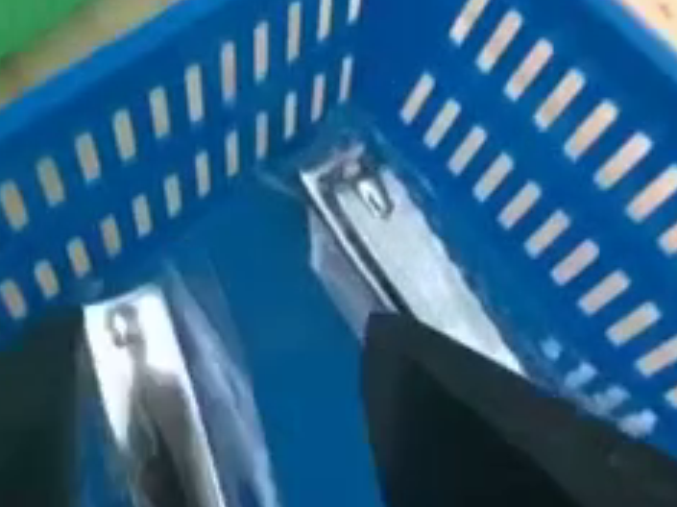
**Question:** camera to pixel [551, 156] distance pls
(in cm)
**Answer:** approximately 16.8 cm

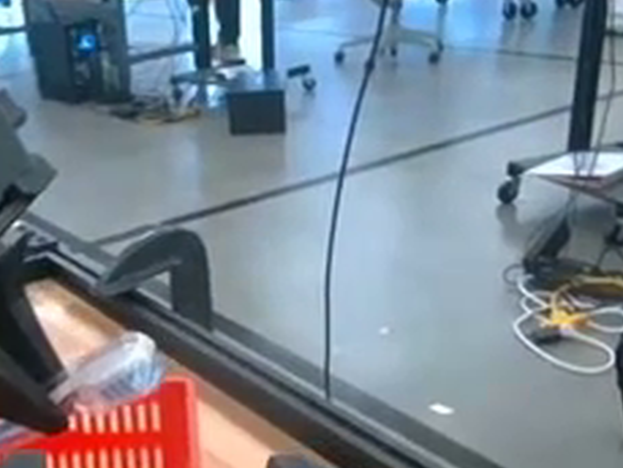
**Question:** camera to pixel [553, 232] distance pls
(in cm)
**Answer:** approximately 287.8 cm

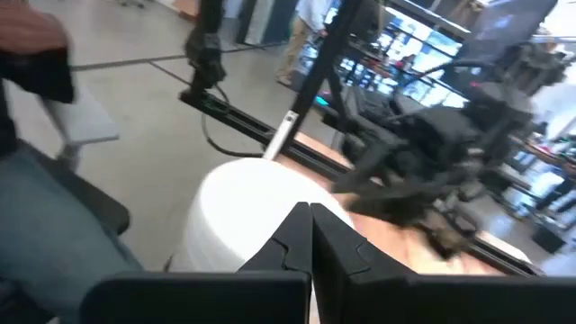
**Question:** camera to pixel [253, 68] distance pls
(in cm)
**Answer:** approximately 407.4 cm

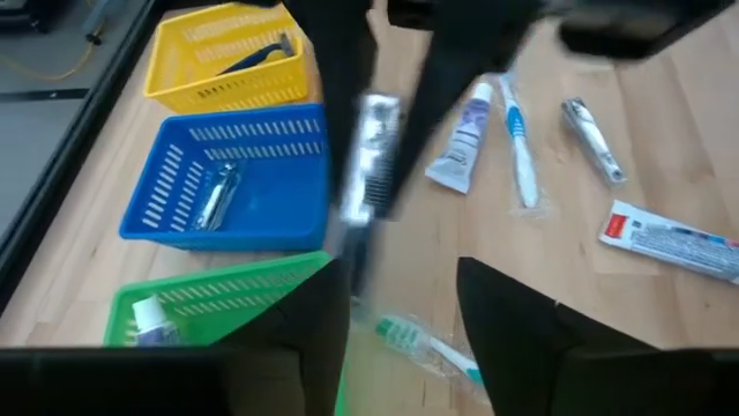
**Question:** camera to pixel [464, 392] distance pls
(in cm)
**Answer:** approximately 23.4 cm

